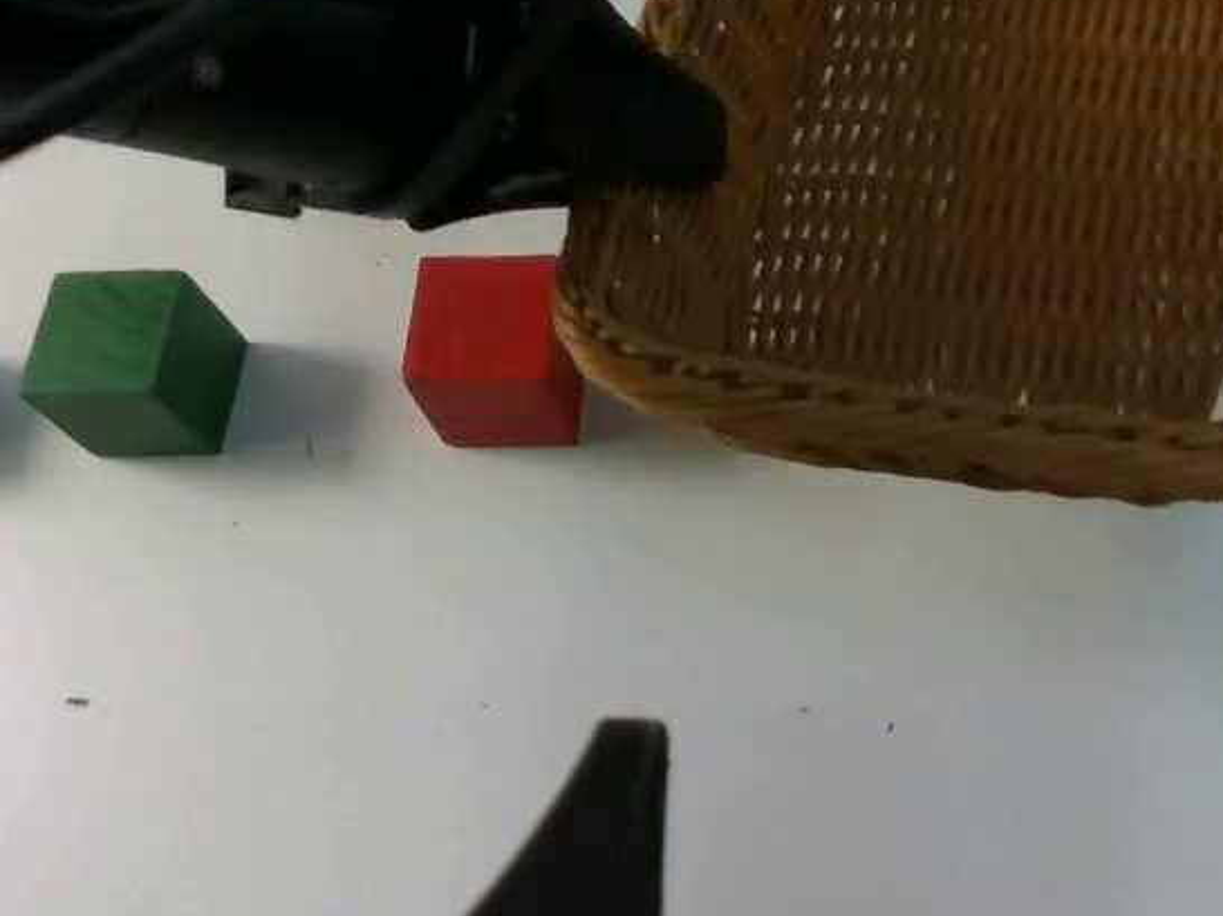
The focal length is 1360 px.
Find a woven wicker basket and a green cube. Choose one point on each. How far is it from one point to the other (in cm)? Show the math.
Woven wicker basket: pixel (1067, 218), depth ~ 39.9 cm
Green cube: pixel (137, 359), depth ~ 46.5 cm
Difference in the image plane ~ 30.0 cm
Depth difference = 46.5 - 39.9 = 6.6 cm
Distance = sqrt(difference in the image plane**2 + depth difference**2) = sqrt(30.0**2 + 6.6**2) = 30.7 cm
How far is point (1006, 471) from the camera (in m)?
0.30
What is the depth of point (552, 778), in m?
0.44
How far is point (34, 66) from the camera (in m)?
0.23
